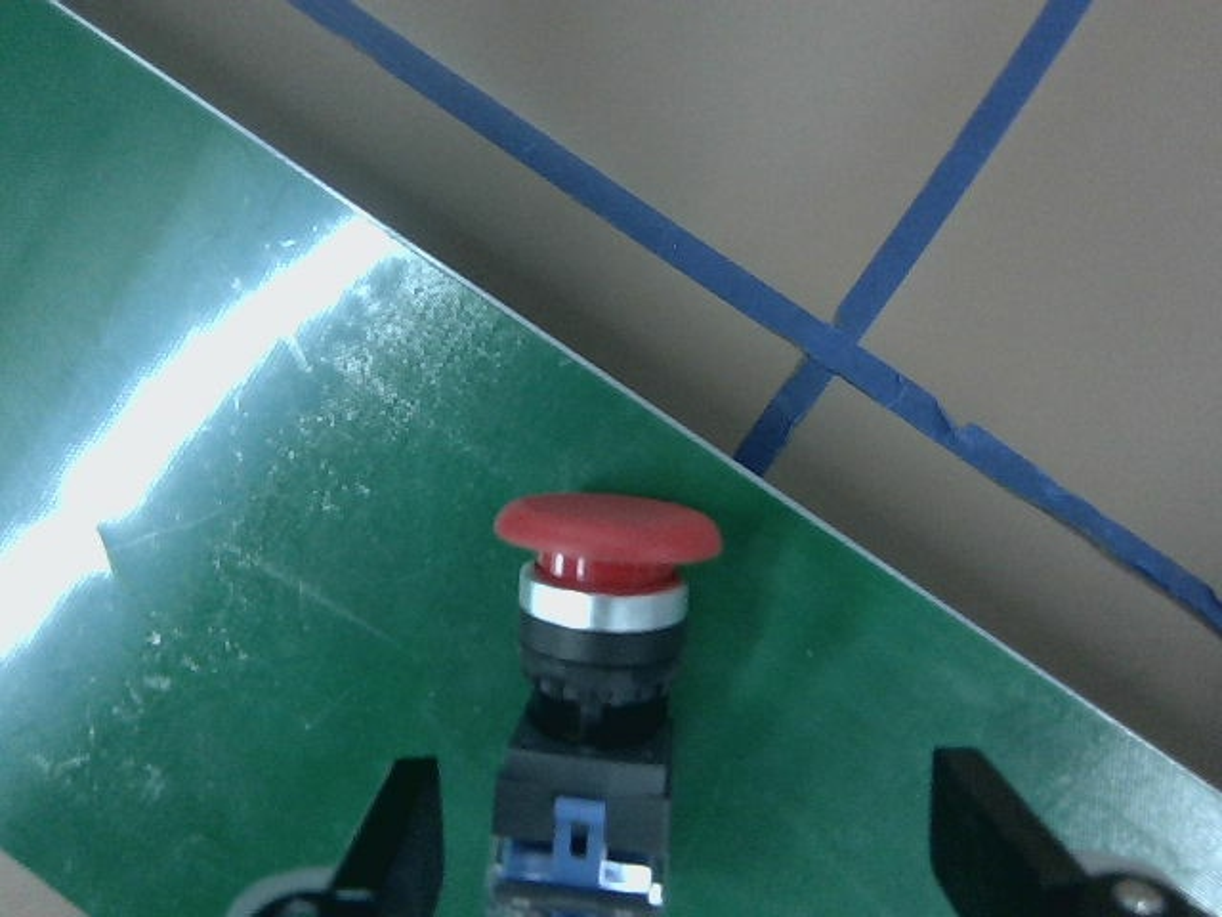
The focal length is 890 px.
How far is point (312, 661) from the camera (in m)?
0.178
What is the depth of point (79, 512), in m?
0.180
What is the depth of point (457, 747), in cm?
17.7
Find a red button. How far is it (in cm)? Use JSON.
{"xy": [600, 543], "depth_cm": 15.6}
